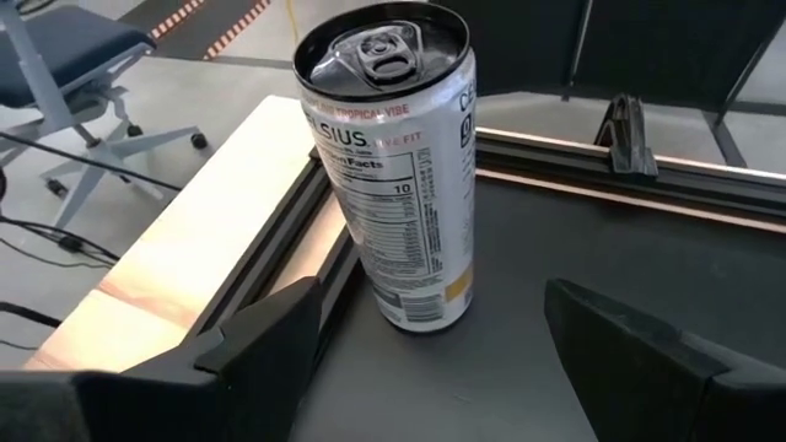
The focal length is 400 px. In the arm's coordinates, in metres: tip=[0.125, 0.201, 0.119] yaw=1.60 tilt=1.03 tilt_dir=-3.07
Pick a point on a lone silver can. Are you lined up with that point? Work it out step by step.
Lone silver can: at (396, 160)
Spot straight below the gripper: (434, 409)
Offset right in the image ≈ -0.009 m
Offset up in the image ≈ 0.036 m
Image right, in the arm's axes = (cos(yaw), sin(yaw)) = (cos(1.60), sin(1.60)) = (-0.029, 1.000)
Image up, in the arm's axes = (-sin(yaw), cos(yaw)) = (-1.000, -0.029)
Move = offset right × image right + offset up × image up = -0.009 × (-0.029, 1.000) + 0.036 × (-1.000, -0.029) = (-0.036, -0.010) m
Goal = tip + move = (0.125, 0.201) + (-0.036, -0.010) = (0.089, 0.191) m
Distance to move = √((-0.036)² + (-0.010)²) = 0.037 m
Lined up (within 0.02 m)? 0.037 ≥ 0.02, so no
